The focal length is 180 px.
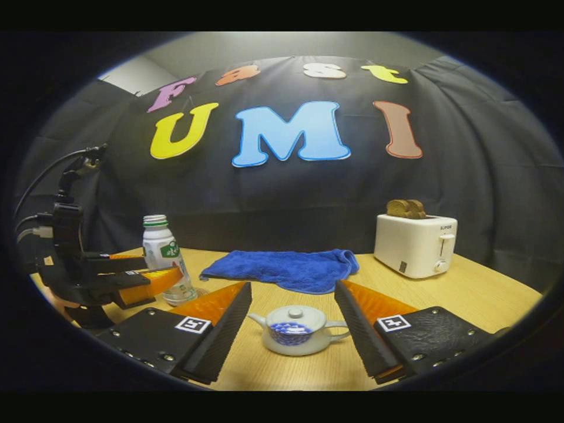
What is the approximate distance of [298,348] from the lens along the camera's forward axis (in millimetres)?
128

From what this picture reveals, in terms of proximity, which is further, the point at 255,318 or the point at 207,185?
the point at 207,185

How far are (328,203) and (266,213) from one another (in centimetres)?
17.6

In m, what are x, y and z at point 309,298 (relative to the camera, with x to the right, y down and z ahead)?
(0.050, 0.175, 0.280)

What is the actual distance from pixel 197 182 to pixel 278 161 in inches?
10.88

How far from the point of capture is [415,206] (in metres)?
0.342

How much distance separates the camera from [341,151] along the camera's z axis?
0.458 meters

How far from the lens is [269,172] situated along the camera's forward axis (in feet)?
1.614

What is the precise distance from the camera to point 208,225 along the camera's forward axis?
1.795 ft

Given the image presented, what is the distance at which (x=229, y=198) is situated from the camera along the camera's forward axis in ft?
1.705

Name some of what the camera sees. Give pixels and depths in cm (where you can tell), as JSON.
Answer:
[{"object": "tabletop", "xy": [468, 296]}, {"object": "teapot", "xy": [299, 330], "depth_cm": 12.9}]

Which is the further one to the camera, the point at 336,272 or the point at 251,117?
the point at 251,117

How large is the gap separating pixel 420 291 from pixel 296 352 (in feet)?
0.907

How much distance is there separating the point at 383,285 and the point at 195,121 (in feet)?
2.598

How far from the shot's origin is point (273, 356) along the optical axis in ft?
0.439

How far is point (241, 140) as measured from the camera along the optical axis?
1.609 feet

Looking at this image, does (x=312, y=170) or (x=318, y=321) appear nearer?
(x=318, y=321)

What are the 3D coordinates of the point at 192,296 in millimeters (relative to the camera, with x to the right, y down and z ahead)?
(-151, 158, 234)
